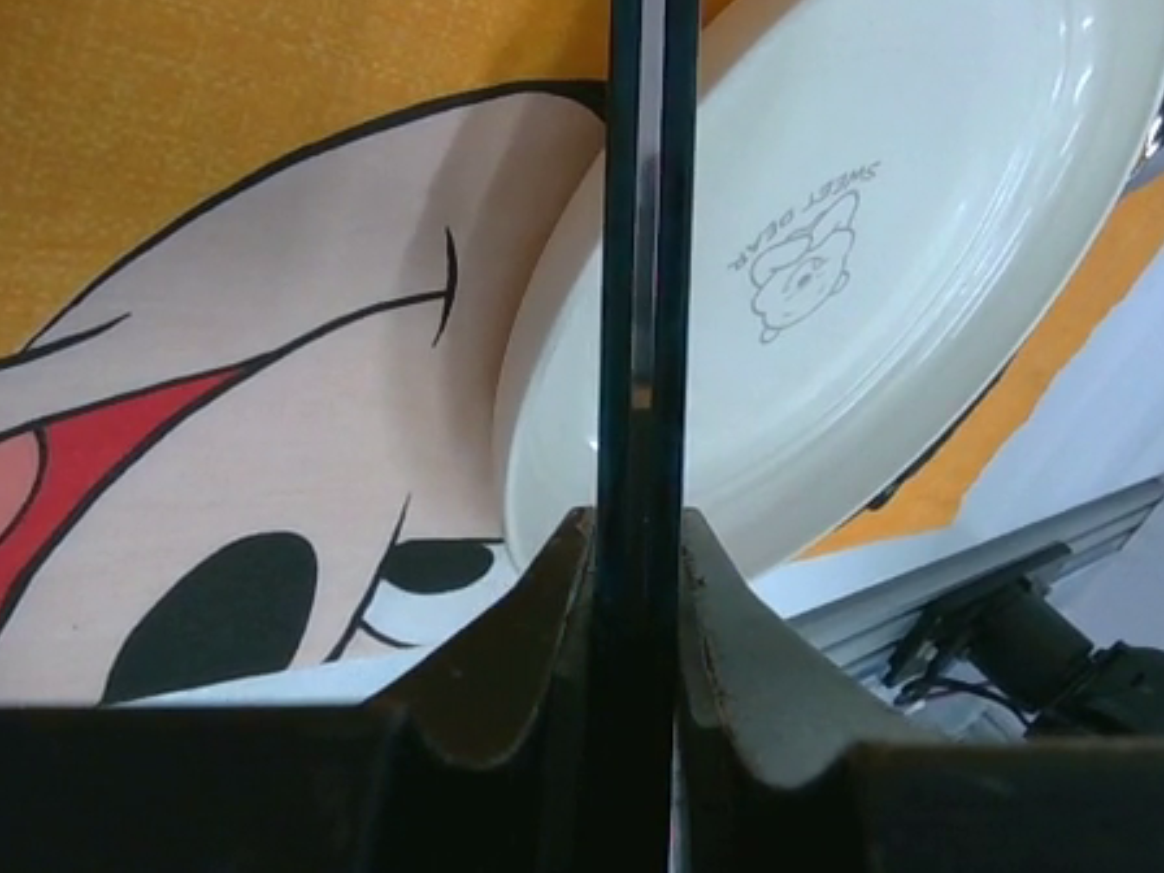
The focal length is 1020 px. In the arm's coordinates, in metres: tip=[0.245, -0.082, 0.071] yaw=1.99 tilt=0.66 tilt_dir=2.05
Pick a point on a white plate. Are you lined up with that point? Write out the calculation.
White plate: at (934, 89)
Going straight down, the gripper lands at: (430, 315)
Gap right in the image ~ 0.127 m
Gap up in the image ~ 0.000 m
Image right, in the arm's axes = (cos(yaw), sin(yaw)) = (cos(1.99), sin(1.99)) = (-0.407, 0.913)
Image up, in the arm's axes = (-sin(yaw), cos(yaw)) = (-0.913, -0.407)
Move = gap right * image right + gap up * image up = 0.127 * (-0.407, 0.913) + 0.000 * (-0.913, -0.407) = (-0.052, 0.116) m
Goal = tip + move = (0.245, -0.082) + (-0.052, 0.116) = (0.193, 0.034) m
Distance to move = sqrt((-0.052)**2 + 0.116**2) = 0.127 m
Lined up (within 0.02 m)? 0.127 >= 0.02, so no
